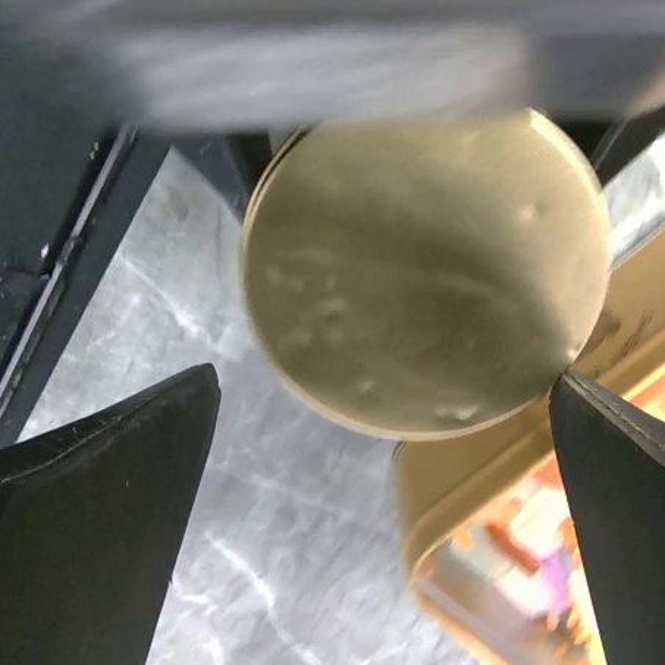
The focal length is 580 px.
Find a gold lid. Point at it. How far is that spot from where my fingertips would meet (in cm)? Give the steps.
Where the fingertips would meet: pixel (378, 381), depth ≈ 14.9 cm
Gold lid: pixel (424, 262), depth ≈ 12.3 cm
Forward = object depth − fingertip depth = 12.3 − 14.9 = -2.6 cm
Right of the fingertips ≈ 1.1 cm
Down from the fingertips ≈ -2.9 cm
Distance = √(forward² + right² + down²) = √((-2.6)² + 1.1² + (-2.9)²) = 4.0 cm
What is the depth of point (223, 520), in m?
0.228
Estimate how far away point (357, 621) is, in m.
0.254
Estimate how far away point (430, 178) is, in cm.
11.7
